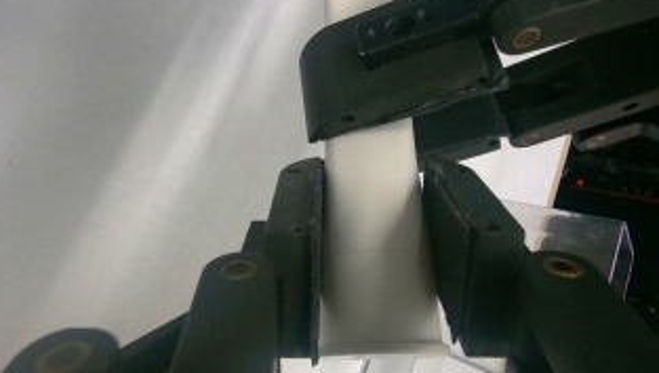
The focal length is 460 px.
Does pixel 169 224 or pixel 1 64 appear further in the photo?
pixel 169 224

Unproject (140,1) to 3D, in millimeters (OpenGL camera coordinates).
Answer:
(-54, 53, -128)

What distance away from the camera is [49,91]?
0.116 meters

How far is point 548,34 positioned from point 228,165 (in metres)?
0.113

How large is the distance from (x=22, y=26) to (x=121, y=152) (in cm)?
4.0

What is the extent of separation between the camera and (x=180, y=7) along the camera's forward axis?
0.137 meters

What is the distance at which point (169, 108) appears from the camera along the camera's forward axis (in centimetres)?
14.1

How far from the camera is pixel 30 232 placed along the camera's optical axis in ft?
0.393

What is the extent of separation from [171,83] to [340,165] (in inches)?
3.05

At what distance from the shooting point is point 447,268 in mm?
78

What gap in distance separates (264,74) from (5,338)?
110 millimetres

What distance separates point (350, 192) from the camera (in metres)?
0.085

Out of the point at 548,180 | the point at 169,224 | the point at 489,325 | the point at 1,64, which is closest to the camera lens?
the point at 489,325

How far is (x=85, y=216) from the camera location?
5.08 inches

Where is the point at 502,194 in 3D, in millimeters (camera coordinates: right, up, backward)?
(133, -6, -353)

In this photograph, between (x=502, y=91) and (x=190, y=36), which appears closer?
(x=502, y=91)

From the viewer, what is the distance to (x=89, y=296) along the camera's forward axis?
0.134 meters

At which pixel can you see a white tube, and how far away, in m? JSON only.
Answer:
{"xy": [371, 234], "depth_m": 0.082}
